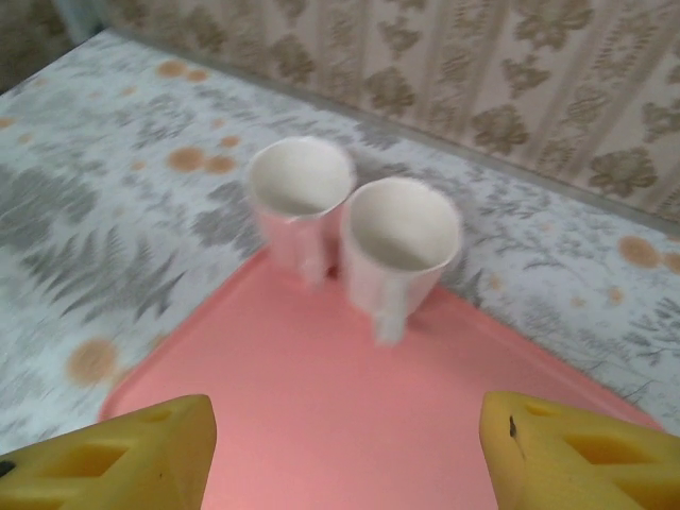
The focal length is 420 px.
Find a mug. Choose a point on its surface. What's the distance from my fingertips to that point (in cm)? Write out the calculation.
Where the fingertips would meet: pixel (348, 412), depth ~ 9.3 cm
Mug: pixel (400, 239), depth ~ 32.7 cm
Forward = object depth - fingertip depth = 32.7 - 9.3 = 23.4 cm
Right of the fingertips ~ 4.4 cm
Down from the fingertips ~ -4.7 cm
Straight-line distance = sqrt(forward**2 + right**2 + down**2) = sqrt(23.4**2 + 4.4**2 + (-4.7)**2) = 24.3 cm
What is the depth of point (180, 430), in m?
0.076
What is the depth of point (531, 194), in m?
0.465
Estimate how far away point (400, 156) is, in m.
0.490
